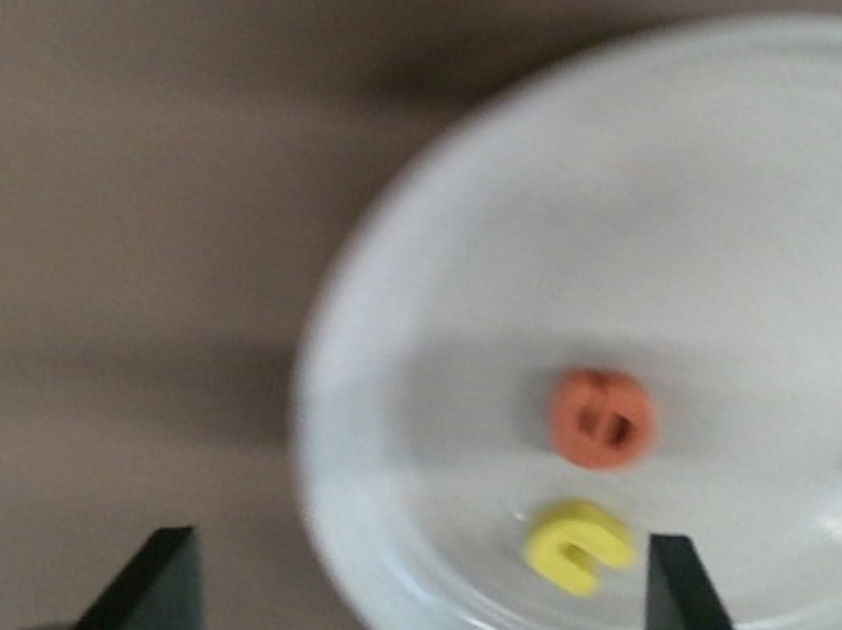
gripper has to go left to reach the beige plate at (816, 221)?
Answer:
No.
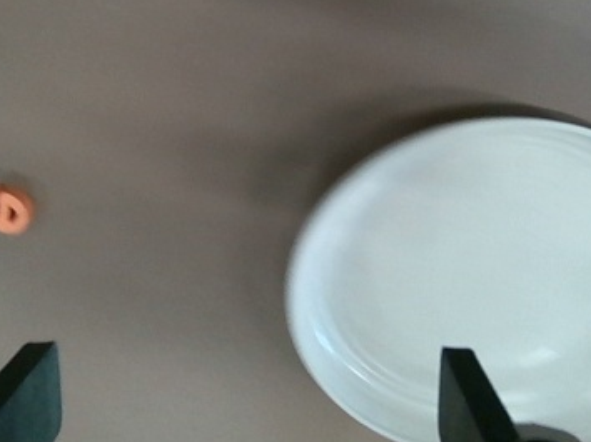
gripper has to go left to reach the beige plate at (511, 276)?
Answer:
No.
